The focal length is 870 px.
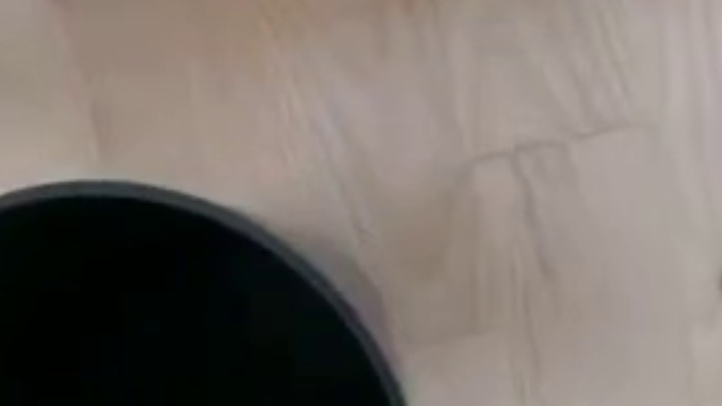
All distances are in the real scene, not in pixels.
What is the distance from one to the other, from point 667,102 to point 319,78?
0.090m

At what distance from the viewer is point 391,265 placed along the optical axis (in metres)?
0.229

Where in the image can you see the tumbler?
(73, 399)

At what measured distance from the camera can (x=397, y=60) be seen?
22.9cm

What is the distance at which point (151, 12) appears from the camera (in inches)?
9.20

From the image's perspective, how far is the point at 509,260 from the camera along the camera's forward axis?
22.7 cm

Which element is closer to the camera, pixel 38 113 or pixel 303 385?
pixel 303 385

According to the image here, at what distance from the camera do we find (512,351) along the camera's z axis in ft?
0.743

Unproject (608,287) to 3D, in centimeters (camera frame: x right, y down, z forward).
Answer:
(6.5, 2.2, 22.5)

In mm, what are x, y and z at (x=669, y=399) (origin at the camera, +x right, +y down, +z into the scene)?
(82, 52, 224)

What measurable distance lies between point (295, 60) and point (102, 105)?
53mm

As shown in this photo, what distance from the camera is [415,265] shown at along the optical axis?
229 millimetres

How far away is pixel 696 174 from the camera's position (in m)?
0.223

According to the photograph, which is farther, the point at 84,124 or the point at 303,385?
the point at 84,124

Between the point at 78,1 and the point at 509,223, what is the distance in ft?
0.416

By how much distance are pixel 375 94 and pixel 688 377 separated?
11.1 centimetres

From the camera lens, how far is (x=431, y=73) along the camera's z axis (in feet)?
0.749
